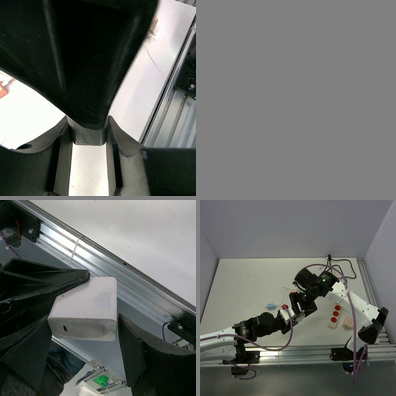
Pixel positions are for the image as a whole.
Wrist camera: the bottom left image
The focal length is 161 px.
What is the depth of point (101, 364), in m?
0.743
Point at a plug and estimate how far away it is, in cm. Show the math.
Location: (87, 302)
Opposite edges: (51, 309), (116, 309)
Apparent size = 116 − 51 = 65 px
Actual size ≈ 5.3 cm
Depth = focal length × actual size / apparent size = 161 × 5.3 / 65 = 13.1 cm
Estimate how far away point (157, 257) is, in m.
0.325
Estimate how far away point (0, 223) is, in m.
0.377
